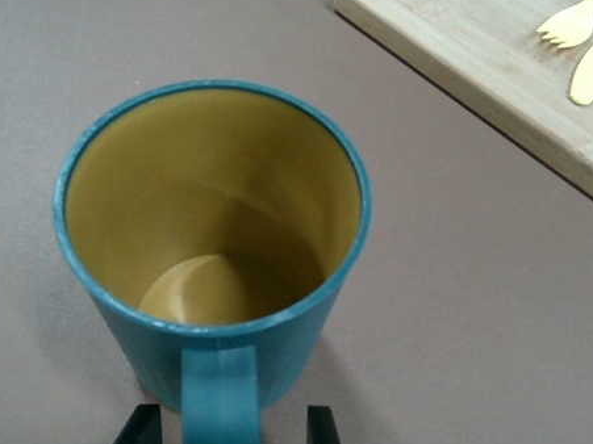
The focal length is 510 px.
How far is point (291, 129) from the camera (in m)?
0.16
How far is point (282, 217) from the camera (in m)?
0.20
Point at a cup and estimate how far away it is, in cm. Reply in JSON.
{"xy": [212, 201], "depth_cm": 19.7}
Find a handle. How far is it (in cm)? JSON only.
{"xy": [221, 405], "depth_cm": 11.4}
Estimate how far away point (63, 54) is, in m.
0.30
